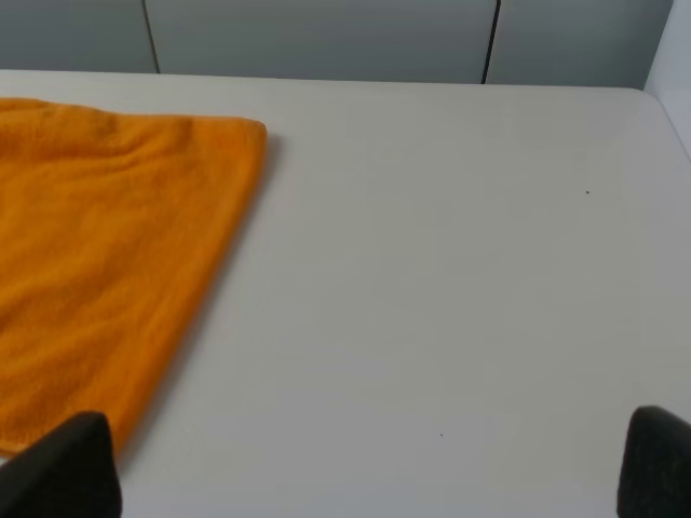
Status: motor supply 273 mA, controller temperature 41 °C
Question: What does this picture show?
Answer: It shows a mostly empty pale surface with an orange cloth on the left and dark gripper tips at the lower corners.

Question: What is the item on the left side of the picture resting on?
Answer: An orange cloth is lying on a pale, flat surface.

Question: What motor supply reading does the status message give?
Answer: 273 mA

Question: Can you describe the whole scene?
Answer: A smooth, pale surface fills most of the view, with a soft orange cloth spread at the left. Behind it are grey panels separated by dark seams. Two dark gripper tips poke in at the bottom left and bottom right corners.

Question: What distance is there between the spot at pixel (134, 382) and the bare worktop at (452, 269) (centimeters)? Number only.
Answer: 23.9

